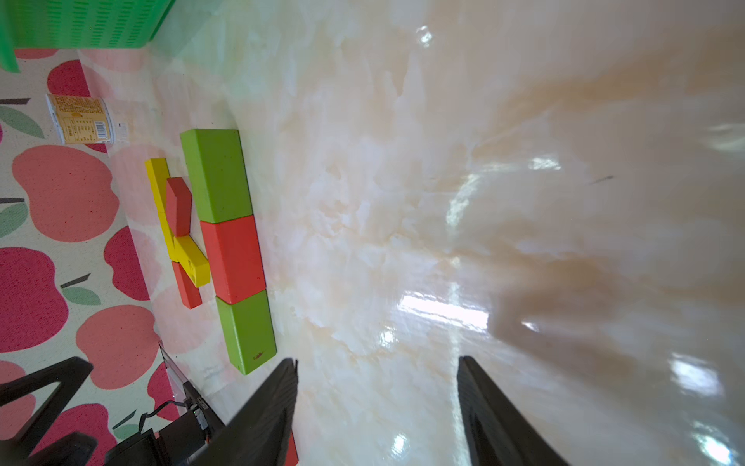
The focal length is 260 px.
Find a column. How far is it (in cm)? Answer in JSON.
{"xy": [230, 249], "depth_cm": 19.5}
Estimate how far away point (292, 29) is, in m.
0.141
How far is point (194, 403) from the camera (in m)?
0.484
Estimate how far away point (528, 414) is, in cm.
10.6
